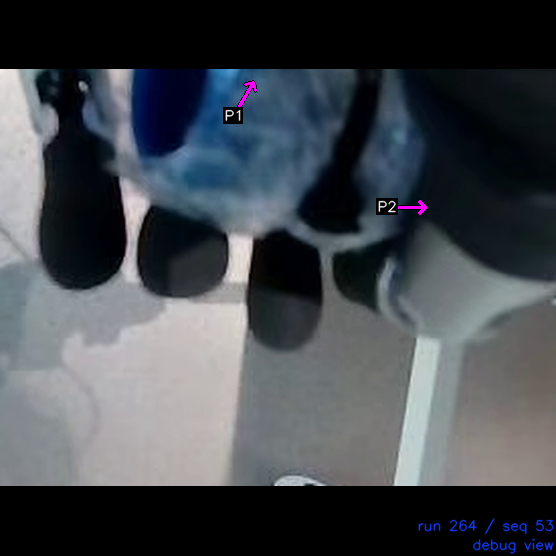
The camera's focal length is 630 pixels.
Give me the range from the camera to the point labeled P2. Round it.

around 0.09 m

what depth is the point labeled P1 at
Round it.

around 0.09 m

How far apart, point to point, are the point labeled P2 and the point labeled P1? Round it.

around 0.03 m

